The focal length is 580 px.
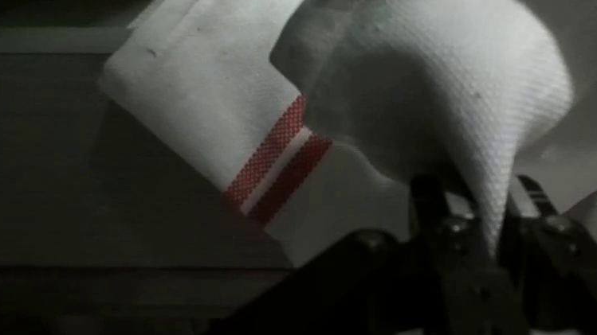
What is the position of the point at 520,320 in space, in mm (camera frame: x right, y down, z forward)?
(35, 24, 90)

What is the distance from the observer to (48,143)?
0.272 metres

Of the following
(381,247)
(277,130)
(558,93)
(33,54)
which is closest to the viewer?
(381,247)

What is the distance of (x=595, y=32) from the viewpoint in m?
0.139

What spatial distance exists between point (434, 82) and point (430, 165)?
3.2 cm

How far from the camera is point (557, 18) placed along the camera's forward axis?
0.452 feet

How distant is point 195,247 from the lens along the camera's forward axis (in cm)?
29.5

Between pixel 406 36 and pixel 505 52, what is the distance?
0.078 ft

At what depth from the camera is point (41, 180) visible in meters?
0.283

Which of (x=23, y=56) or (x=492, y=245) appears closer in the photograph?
(x=492, y=245)

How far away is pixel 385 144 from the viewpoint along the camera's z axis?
6.32 inches

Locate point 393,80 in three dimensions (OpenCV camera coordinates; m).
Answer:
(0.024, -0.022, 0.144)

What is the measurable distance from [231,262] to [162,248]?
0.034m

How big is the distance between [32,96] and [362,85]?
17.1 centimetres

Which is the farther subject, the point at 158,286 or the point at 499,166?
the point at 158,286

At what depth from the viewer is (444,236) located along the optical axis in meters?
0.123

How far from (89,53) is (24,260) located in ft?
0.393

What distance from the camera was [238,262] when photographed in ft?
0.974

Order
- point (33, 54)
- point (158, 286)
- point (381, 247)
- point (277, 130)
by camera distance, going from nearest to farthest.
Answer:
point (381, 247), point (277, 130), point (33, 54), point (158, 286)

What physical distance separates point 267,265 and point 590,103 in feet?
0.607

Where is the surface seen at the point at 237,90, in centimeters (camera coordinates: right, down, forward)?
(-2.1, -2.7, 20.3)

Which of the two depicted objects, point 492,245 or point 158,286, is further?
point 158,286

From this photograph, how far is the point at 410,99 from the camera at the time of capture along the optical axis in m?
0.145
